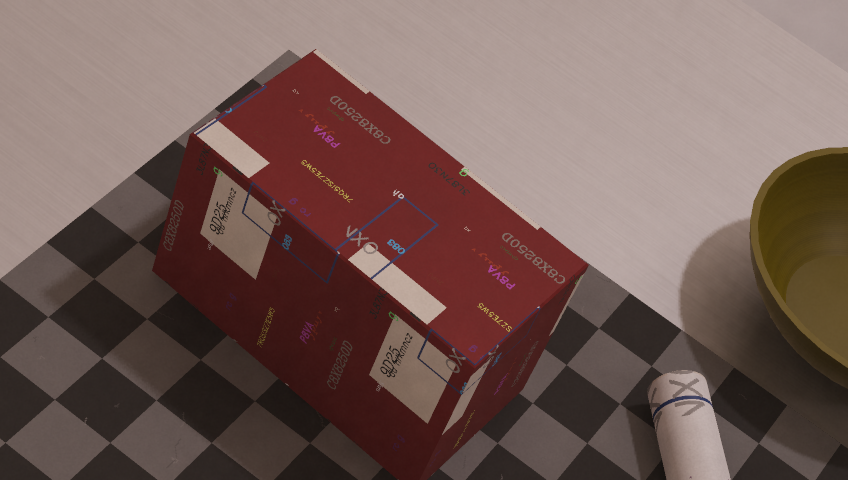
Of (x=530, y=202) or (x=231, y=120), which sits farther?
(x=530, y=202)

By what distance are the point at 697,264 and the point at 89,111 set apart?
0.764 feet

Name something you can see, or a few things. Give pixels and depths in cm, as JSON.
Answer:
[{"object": "box", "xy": [363, 265], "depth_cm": 62.8}]

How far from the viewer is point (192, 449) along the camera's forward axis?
0.66 meters

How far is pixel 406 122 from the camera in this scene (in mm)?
672

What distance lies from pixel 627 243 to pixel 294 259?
17.0 centimetres

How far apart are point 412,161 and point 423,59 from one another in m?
0.14

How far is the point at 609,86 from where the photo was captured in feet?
2.69

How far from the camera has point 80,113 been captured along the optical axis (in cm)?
73.4

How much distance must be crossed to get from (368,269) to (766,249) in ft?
0.64

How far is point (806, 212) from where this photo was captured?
2.558 feet

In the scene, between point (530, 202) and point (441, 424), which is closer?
point (441, 424)

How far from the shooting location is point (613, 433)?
0.71 metres

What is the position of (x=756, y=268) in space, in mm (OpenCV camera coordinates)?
(119, 10, 728)

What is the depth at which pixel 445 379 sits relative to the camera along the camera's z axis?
0.63 metres

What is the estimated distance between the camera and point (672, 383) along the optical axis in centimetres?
70.3

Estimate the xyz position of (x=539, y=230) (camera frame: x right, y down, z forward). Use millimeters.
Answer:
(37, -3, 658)

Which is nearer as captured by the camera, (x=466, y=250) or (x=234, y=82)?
(x=466, y=250)
